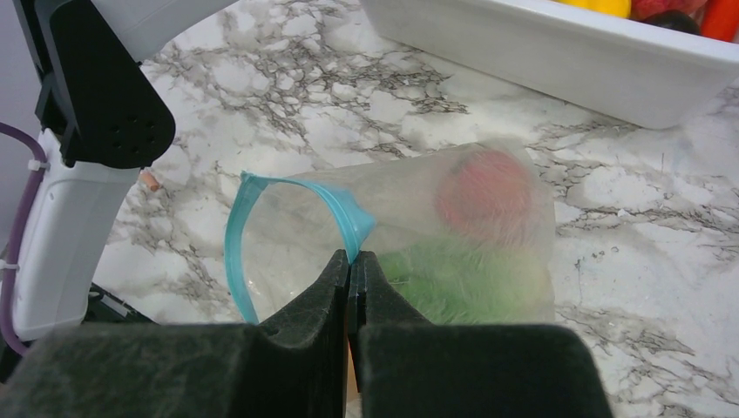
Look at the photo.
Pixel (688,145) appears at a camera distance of 36.2 cm.
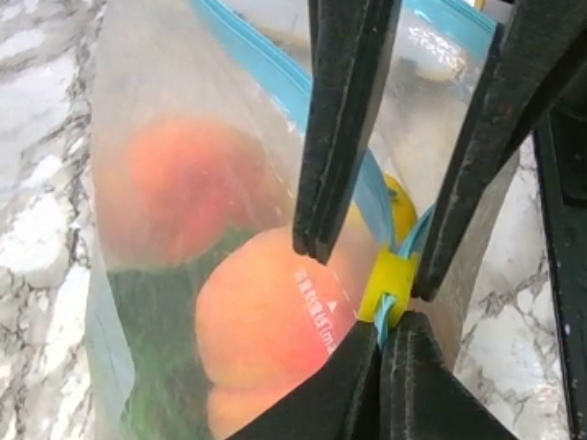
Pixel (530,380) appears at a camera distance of 37.6 cm.
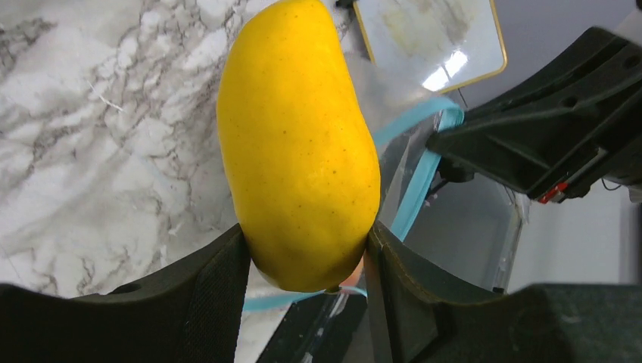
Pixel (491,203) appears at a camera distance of 86.9 cm.
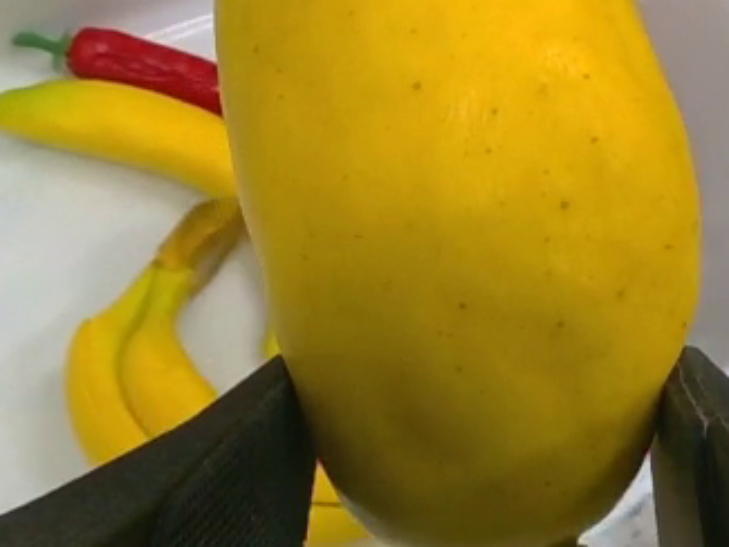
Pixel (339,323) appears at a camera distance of 12.0 cm.
